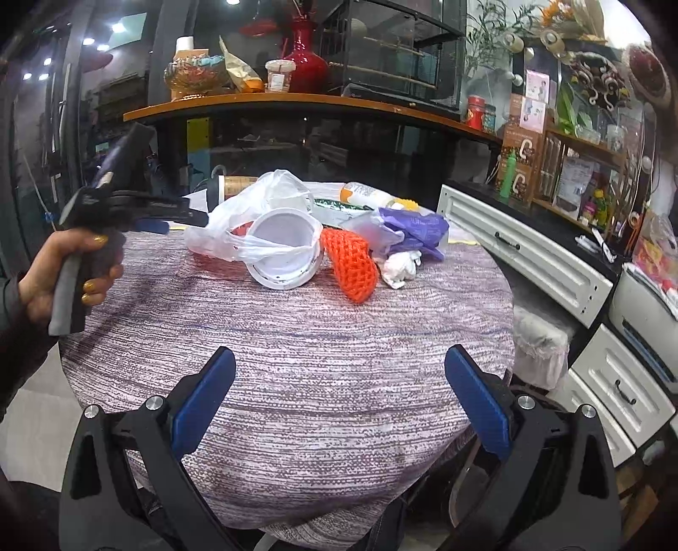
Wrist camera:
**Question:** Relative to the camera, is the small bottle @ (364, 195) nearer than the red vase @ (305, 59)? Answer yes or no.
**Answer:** Yes.

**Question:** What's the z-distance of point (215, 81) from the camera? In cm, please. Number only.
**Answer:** 62.9

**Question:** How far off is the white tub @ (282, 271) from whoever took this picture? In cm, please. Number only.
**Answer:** 29.0

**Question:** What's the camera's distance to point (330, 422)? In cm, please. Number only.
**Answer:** 16.6

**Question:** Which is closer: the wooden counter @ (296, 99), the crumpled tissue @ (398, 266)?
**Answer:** crumpled tissue

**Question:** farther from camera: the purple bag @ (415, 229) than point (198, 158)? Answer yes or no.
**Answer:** No.

